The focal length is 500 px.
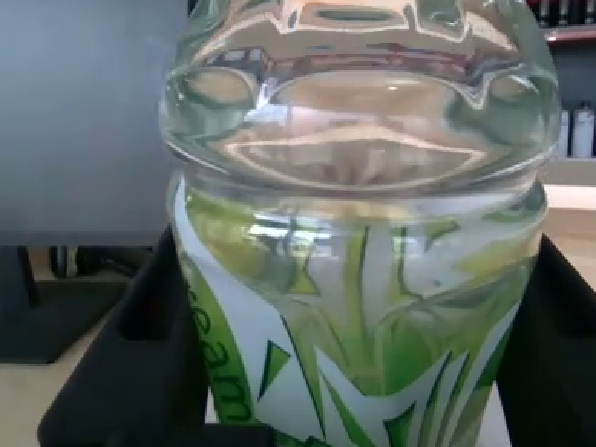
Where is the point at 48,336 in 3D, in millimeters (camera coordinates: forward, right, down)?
(585, -286, 129)

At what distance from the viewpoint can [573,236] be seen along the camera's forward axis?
1.660 ft

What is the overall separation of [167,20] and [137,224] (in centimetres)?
22.3

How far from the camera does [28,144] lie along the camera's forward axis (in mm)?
588

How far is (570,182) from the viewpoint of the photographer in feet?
1.378

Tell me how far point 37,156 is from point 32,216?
71mm

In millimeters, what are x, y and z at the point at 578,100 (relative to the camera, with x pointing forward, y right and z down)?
(1673, 952, -419)

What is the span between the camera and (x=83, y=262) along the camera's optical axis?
2.443 ft

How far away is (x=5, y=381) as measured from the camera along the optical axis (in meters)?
0.524

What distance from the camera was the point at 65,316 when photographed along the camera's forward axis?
62.5 centimetres

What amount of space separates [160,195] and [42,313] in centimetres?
23.9

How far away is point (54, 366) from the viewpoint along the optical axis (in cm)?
54.2

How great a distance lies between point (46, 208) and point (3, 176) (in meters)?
0.068

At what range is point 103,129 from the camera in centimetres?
56.5

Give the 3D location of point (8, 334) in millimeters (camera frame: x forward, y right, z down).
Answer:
(599, -339, 130)

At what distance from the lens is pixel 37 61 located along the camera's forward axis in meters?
0.566
